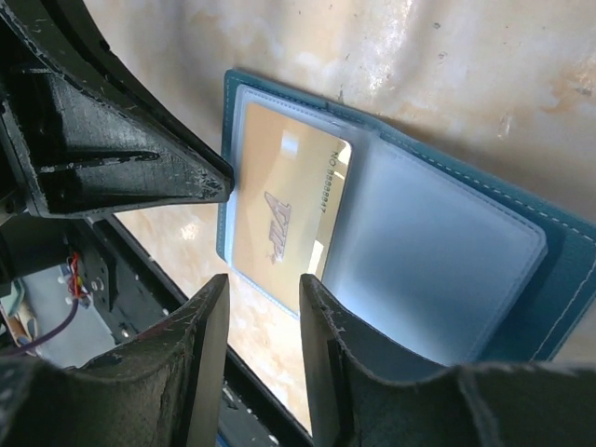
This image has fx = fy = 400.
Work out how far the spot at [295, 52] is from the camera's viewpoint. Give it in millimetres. 158 millimetres
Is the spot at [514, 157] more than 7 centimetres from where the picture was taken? Yes
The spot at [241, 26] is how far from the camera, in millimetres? 173 millimetres
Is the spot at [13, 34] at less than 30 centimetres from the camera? Yes
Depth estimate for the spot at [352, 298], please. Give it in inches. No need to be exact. 6 inches
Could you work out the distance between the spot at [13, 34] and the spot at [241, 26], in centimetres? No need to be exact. 9 centimetres
